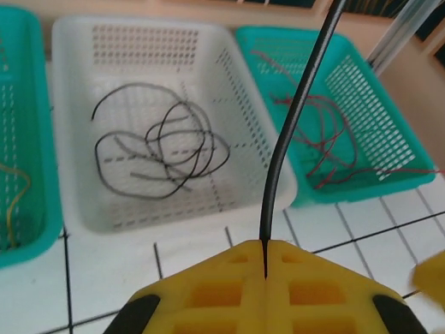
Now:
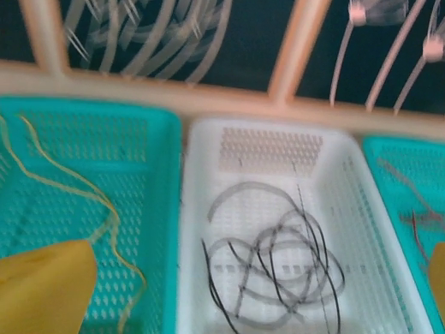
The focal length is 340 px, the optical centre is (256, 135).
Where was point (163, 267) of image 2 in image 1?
[40, 154]
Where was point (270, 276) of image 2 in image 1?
[159, 160]
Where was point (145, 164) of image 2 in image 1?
[10, 74]
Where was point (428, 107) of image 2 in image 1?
out of view
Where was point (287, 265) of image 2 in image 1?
[176, 150]
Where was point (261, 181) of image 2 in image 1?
[143, 81]
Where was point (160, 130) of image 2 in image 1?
[17, 32]
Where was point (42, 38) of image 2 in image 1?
out of view
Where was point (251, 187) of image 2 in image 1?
[133, 87]
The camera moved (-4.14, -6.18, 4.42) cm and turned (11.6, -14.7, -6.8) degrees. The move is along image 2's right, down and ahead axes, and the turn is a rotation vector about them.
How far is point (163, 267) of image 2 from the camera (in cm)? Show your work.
Match in image 1: (40, 154)
Lens distortion: small
Corrected for the turn = (40, 154) rotated by (-11.6, 14.7, 6.8) degrees = (139, 200)
Disparity in y = 200 − 267 = -67 px
Pixels from centre = 200 − 135 = 65 px
Depth = (focal length × move down − pixels from centre × move ahead) / disparity = (340 × (-6.18) − 65 × 4.42) / (-67) = (-2101.2 − 287.3) / (-67) = -2388.5 / (-67) = 35.6 cm
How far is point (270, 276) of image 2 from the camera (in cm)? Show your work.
Match in image 1: (159, 160)
Lens distortion: small
Corrected for the turn = (159, 160) rotated by (-11.6, 14.7, 6.8) degrees = (241, 222)
Disparity in y = 222 − 276 = -54 px
Pixels from centre = 222 − 135 = 87 px
Depth = (focal length × move down − pixels from centre × move ahead) / disparity = (340 × (-6.18) − 87 × 4.42) / (-54) = (-2101.2 − 384.54) / (-54) = -2485.74 / (-54) = 46.0 cm
